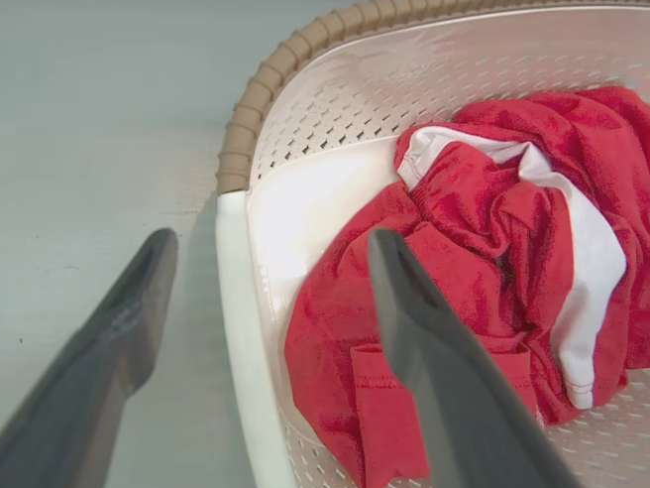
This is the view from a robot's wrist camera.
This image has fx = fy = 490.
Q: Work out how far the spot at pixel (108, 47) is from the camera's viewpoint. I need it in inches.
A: It's about 11.3in away.
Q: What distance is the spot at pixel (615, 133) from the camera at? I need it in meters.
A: That's 0.275m.
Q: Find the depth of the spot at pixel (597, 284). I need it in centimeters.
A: The depth is 25.0cm.
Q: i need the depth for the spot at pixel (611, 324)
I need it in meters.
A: Approximately 0.268m.
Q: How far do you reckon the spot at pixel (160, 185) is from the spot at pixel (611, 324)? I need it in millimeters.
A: roughly 262mm
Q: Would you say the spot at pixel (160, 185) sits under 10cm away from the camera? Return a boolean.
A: False
